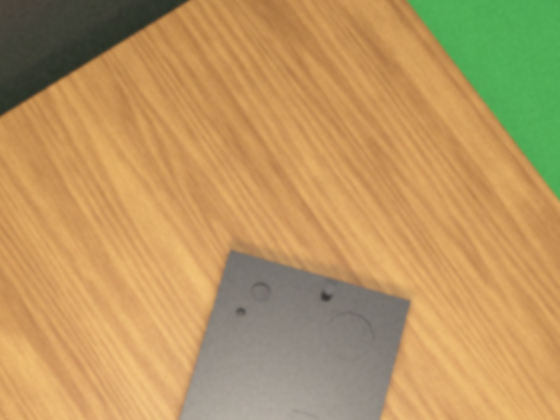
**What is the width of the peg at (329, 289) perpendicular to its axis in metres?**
About 0.011 metres

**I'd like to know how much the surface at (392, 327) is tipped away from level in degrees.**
About 0 degrees

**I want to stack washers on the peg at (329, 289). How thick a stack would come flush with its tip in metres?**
About 0.035 metres

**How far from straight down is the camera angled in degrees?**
About 17 degrees

